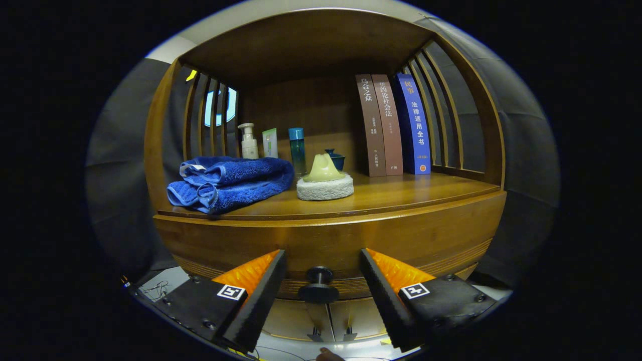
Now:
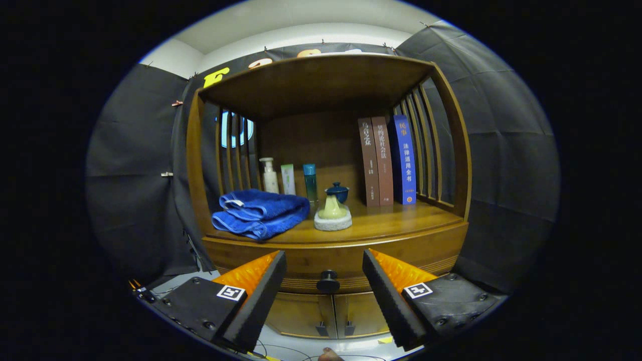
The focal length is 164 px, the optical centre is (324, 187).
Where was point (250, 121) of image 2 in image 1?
[232, 90]
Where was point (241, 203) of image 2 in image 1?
[201, 168]
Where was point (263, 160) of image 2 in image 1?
[241, 127]
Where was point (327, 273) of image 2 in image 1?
[316, 271]
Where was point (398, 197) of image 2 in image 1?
[408, 167]
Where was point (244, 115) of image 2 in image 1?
[225, 82]
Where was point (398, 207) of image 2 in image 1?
[410, 177]
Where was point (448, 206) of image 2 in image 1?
[476, 173]
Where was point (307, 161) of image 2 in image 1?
[294, 126]
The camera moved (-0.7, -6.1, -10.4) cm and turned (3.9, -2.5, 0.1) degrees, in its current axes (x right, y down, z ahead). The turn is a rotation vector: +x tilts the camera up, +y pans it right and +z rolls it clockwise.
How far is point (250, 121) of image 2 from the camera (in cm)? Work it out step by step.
Same point in image 1: (232, 90)
Lens distortion: too large to triangulate
Depth ≈ 53.9 cm
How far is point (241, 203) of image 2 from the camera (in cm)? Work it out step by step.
Same point in image 1: (201, 168)
Lens distortion: too large to triangulate
Depth ≈ 31.9 cm
